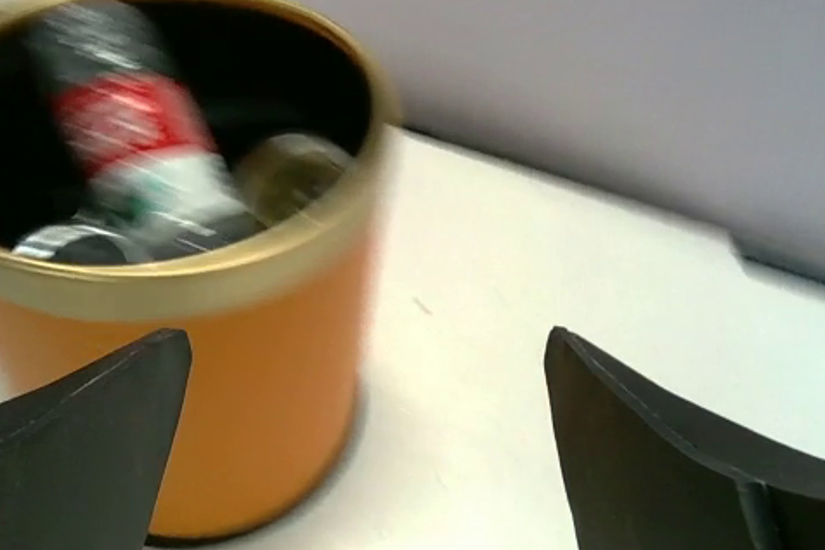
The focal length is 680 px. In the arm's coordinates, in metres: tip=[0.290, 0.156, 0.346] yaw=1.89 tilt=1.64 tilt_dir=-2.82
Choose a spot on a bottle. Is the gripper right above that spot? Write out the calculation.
Bottle: pixel (134, 127)
Spot straight below the gripper: below the image
Offset right in the image ≈ -0.116 m
Offset up in the image ≈ 0.191 m
Image right, in the arm's axes = (cos(yaw), sin(yaw)) = (cos(1.89), sin(1.89)) = (-0.314, 0.949)
Image up, in the arm's axes = (-sin(yaw), cos(yaw)) = (-0.949, -0.314)
Move = offset right × image right + offset up × image up = -0.116 × (-0.314, 0.949) + 0.191 × (-0.949, -0.314) = (-0.145, -0.170) m
Target = tip + move = (0.290, 0.156) + (-0.145, -0.170) = (0.145, -0.014) m
Distance to move = √((-0.145)² + (-0.170)²) = 0.223 m
Lined up (within 0.02 m)? 0.223 ≥ 0.02, so no
